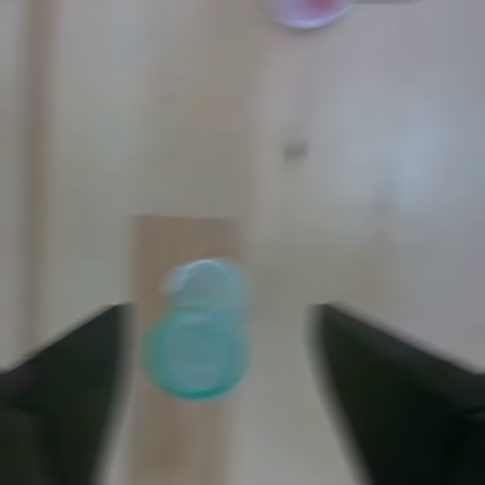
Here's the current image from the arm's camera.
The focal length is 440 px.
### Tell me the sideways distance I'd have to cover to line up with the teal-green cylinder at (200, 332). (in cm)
left 0.6 centimetres

